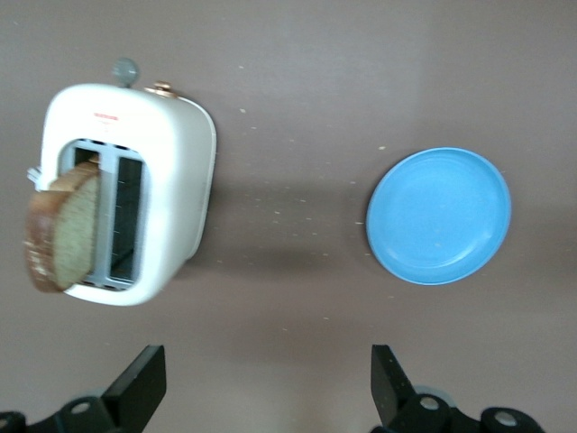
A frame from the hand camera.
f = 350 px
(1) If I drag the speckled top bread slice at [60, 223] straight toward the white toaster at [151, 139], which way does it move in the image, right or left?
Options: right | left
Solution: right
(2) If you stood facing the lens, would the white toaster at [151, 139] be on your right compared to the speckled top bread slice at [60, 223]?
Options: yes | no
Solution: no
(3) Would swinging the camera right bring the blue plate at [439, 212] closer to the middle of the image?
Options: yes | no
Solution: yes
